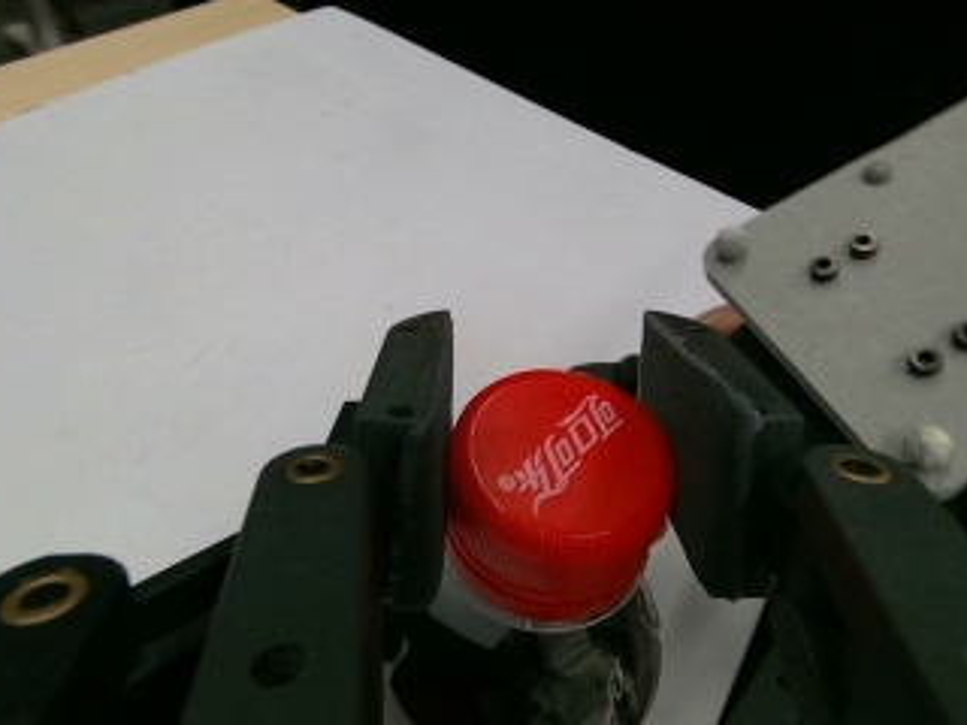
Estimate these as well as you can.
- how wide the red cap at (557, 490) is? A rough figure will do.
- 3 cm
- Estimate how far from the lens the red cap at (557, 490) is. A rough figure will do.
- 9 cm
